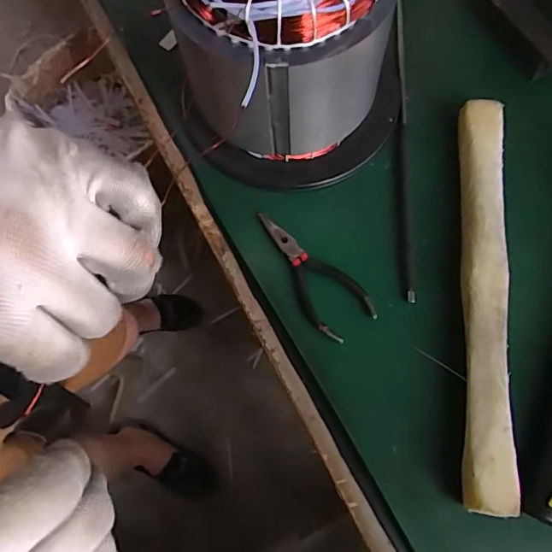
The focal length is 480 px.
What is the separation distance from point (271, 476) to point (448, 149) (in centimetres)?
85.5

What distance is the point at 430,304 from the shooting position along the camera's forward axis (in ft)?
1.274

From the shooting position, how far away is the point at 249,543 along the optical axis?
1010mm

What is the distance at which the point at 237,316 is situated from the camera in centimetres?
120.5

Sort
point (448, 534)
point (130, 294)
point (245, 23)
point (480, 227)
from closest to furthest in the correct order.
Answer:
point (130, 294), point (245, 23), point (448, 534), point (480, 227)

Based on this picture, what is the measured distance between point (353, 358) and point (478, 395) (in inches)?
3.60

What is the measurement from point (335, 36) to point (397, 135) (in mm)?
159

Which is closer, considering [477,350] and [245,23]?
[245,23]

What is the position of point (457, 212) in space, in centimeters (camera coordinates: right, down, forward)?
(15.9, -5.6, 42.1)

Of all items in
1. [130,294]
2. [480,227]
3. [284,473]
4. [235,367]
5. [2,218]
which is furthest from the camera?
[235,367]

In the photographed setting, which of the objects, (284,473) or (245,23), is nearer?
(245,23)

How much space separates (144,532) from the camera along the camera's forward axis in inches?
40.32

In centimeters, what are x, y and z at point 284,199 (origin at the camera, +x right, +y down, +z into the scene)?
(0.7, -6.8, 42.6)

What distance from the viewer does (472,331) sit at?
0.354 metres

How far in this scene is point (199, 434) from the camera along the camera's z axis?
1.111 metres

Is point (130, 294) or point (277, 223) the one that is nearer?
point (130, 294)

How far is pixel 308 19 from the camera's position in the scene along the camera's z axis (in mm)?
278

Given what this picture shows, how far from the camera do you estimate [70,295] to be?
0.548 ft

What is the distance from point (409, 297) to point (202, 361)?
87.0 cm

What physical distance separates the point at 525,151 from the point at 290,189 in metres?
0.224

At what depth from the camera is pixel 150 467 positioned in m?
1.018

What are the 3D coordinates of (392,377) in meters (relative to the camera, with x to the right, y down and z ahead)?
(0.090, 0.078, 0.370)

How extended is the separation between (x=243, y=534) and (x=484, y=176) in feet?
3.026
